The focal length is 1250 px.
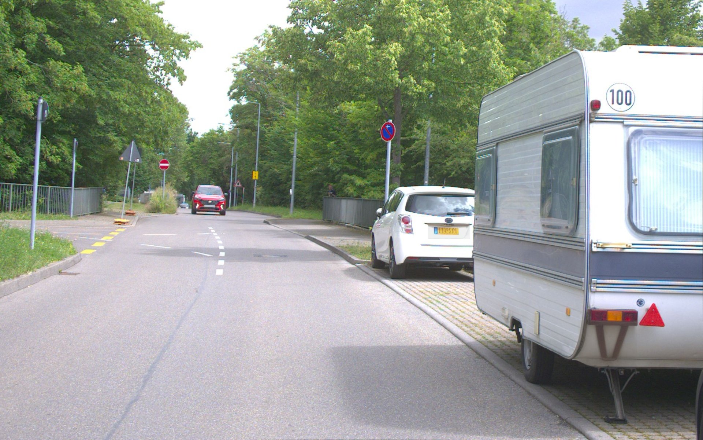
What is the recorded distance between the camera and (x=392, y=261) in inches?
960

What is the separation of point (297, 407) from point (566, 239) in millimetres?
2298

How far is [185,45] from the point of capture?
5293 centimetres

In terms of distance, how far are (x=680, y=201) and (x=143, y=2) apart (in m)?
42.7

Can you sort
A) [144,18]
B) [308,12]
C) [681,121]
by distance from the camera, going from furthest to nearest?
[144,18]
[308,12]
[681,121]

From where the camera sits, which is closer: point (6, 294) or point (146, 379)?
point (146, 379)

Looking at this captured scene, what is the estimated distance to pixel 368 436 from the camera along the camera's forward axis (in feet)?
26.4

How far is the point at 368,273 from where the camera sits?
2349cm

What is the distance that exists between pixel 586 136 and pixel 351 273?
1559 cm

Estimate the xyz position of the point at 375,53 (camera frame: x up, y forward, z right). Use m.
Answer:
(3.39, 26.42, 0.54)

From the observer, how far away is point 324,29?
1101 inches

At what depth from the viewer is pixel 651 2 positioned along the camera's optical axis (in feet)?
77.4

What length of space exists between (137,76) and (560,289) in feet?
147

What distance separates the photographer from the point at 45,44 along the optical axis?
4403 centimetres

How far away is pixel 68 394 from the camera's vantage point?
9521 millimetres

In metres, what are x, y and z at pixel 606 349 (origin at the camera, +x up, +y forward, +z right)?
(-0.83, 7.86, 1.61)

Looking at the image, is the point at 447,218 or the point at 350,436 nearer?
the point at 350,436

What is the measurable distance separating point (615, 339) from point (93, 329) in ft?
24.3

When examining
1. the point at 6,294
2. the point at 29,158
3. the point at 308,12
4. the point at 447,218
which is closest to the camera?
the point at 6,294

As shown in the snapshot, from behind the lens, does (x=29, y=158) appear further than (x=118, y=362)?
Yes

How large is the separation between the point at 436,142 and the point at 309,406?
27252mm

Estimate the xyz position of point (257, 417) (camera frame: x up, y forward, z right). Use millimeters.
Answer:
(-1392, 8740, -641)

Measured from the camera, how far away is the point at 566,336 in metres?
8.45
